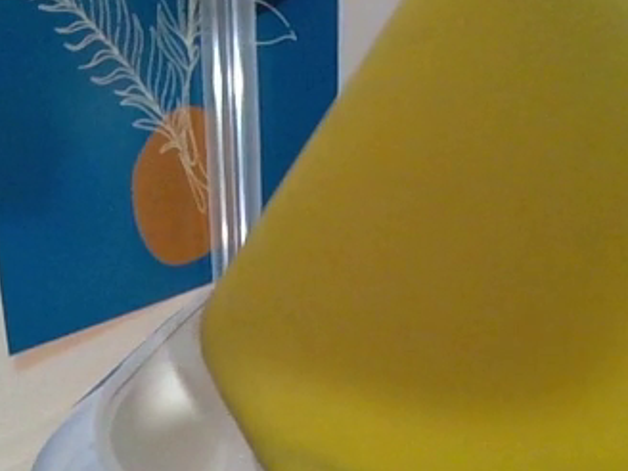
(1) The point at (66,278): more than 100 cm from the lens or not? Format: JSON
Solution: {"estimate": false}
(2) Which object, the point at (163,110) or the point at (336,154), has more distance to the camera? Format: JSON
Solution: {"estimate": "point at (163,110)"}
(3) What depth does the camera see the point at (125,134) at in cm? Format: JSON
Solution: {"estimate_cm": 71.4}
(4) Report the depth value at the point at (31,90). Use cm. Format: JSON
Solution: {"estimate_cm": 62.8}
